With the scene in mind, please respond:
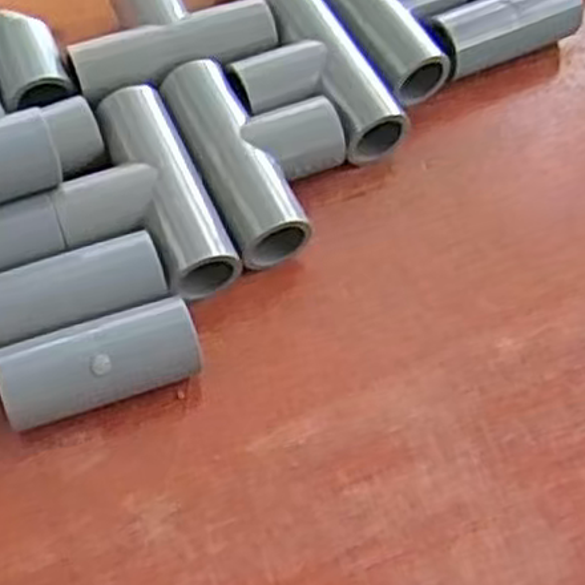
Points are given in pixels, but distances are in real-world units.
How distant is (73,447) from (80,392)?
26 mm

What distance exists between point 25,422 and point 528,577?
6.85 inches

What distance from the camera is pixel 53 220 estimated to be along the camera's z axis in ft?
1.12

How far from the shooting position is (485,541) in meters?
0.32

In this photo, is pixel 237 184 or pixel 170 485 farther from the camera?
pixel 237 184

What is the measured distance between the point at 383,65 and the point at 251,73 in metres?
0.06

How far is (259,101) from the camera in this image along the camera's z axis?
1.245ft

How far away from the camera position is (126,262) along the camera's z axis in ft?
1.09

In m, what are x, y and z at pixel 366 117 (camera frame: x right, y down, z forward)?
(0.029, -0.070, 0.377)

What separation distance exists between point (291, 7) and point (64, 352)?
185 mm

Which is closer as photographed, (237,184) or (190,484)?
(190,484)

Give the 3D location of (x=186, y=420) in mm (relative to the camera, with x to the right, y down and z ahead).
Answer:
(-38, 46, 333)

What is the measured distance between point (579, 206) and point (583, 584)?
155 millimetres

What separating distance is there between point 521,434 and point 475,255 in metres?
0.07

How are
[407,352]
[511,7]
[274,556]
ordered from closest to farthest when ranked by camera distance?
[274,556], [407,352], [511,7]

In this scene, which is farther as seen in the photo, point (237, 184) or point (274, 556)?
point (237, 184)

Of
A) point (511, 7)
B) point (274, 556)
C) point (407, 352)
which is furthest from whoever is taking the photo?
point (511, 7)

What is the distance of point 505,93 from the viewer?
0.42 meters

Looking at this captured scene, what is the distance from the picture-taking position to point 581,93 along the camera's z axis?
43.3cm

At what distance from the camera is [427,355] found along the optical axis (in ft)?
1.17

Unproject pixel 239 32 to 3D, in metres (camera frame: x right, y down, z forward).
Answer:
(-0.023, -0.110, 0.396)

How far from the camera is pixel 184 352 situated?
321 millimetres

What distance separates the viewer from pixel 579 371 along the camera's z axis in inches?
14.13
